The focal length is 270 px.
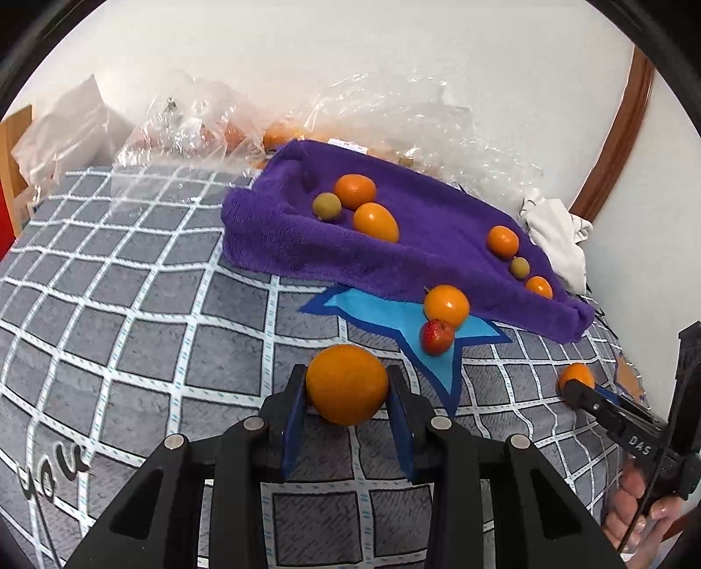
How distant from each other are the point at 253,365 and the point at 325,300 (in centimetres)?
6.4

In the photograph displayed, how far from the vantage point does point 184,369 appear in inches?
4.28

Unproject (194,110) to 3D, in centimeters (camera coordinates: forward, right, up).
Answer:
(21.8, -17.9, 22.9)

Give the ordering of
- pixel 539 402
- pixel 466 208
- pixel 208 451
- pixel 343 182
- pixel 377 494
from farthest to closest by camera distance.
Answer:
pixel 466 208
pixel 343 182
pixel 539 402
pixel 377 494
pixel 208 451

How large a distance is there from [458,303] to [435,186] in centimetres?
22.9

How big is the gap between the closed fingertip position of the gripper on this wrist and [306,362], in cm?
2.1

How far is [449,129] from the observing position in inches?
14.54

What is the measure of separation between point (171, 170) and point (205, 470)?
273mm

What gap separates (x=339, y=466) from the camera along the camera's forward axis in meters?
0.103

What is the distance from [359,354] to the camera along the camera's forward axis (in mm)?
107

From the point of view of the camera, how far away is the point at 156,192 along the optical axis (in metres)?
0.188

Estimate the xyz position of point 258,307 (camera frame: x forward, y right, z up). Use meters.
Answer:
(0.150, -0.050, -0.002)

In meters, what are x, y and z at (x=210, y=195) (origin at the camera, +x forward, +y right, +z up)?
(0.206, -0.121, 0.097)

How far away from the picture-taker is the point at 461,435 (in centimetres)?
6.8

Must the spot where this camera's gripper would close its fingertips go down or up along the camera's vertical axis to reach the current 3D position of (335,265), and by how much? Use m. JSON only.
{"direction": "up", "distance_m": 0.059}

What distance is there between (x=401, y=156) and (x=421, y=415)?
1.327 feet

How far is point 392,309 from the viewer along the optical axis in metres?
0.183

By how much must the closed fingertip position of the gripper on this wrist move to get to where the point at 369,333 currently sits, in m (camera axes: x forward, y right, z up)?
(0.033, 0.015, 0.017)

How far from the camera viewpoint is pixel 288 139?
1.079 ft

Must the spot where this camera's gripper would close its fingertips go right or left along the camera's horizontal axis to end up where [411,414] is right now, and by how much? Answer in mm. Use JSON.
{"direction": "right", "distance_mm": 22}

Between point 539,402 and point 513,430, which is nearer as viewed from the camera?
point 513,430

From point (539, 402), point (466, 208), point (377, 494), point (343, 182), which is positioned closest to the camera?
point (377, 494)

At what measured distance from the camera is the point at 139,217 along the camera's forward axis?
0.167 m

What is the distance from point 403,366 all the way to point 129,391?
14.9cm

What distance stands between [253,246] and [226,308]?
4.2 centimetres

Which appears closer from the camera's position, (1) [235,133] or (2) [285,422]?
(2) [285,422]
